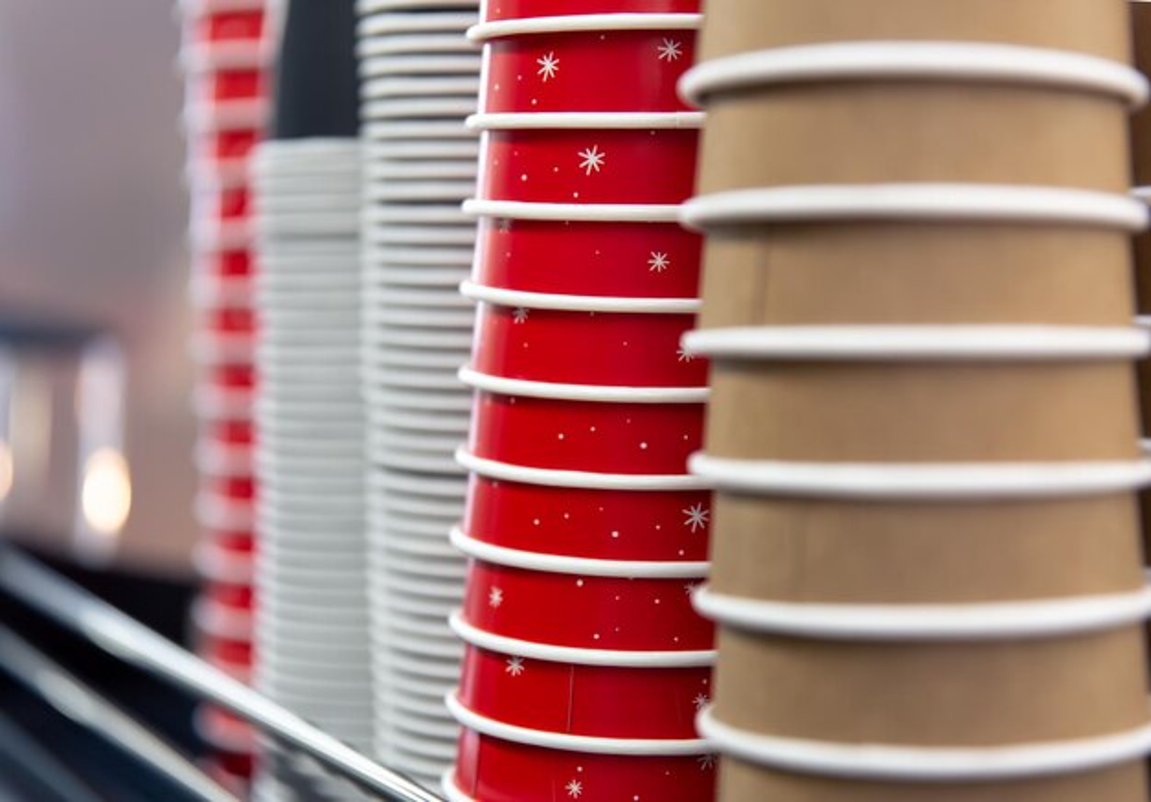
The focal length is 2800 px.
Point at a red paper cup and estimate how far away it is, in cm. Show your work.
Location: (583, 609)
Endpoints: (464, 596), (710, 624)
Size in the image = sqrt((710 - 464)**2 + (624 - 596)**2) = 248 px
True size ~ 7.3 cm
Distance = focal length * true size / size in the image = 2800 * 7.3 / 248 = 82.4 cm
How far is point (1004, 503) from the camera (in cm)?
66.5
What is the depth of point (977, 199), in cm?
66.1
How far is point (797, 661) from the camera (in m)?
0.680
